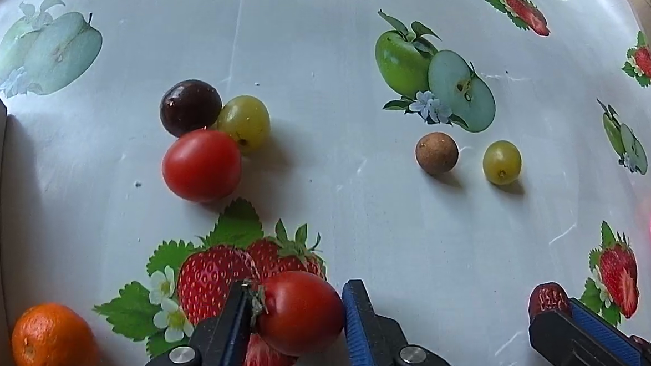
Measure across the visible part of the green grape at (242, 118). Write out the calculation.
Actual size ≈ 2.4 cm
Edges: (226, 103), (266, 139)
Apparent size = √((266 − 226)² + (139 − 103)²) = 54 px
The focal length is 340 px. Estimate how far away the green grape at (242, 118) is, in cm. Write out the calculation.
Distance from the camera = focal length × actual size / apparent size = 340 × 2.4 / 54 = 15.1 cm
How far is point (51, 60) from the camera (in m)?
0.155
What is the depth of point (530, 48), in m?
0.232
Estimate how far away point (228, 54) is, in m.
0.171
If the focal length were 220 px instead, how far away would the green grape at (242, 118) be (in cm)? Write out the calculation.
Distance from the camera = focal length × actual size / apparent size = 220 × 2.4 / 54 = 9.8 cm
